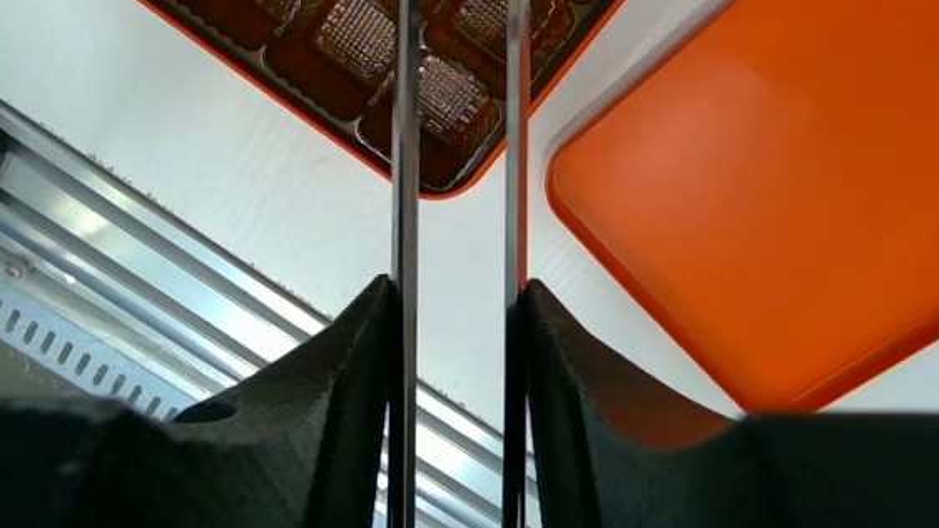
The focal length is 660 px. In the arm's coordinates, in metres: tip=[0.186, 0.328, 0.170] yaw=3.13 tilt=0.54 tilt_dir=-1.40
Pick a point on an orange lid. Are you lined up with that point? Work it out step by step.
Orange lid: at (789, 189)
Where the gripper would land: (491, 173)
Gap right in the image ≈ 0.129 m
Gap up in the image ≈ -0.018 m
Image right, in the arm's axes = (cos(yaw), sin(yaw)) = (cos(3.13), sin(3.13)) = (-1.000, 0.012)
Image up, in the arm's axes = (-sin(yaw), cos(yaw)) = (-0.012, -1.000)
Move = gap right × image right + gap up × image up = 0.129 × (-1.000, 0.012) + (-0.018) × (-0.012, -1.000) = (-0.129, 0.020) m
Target = tip + move = (0.186, 0.328) + (-0.129, 0.020) = (0.057, 0.348) m
Distance to move = √((-0.129)² + 0.020²) = 0.131 m
Lined up (within 0.02 m)? 0.131 ≥ 0.02, so no
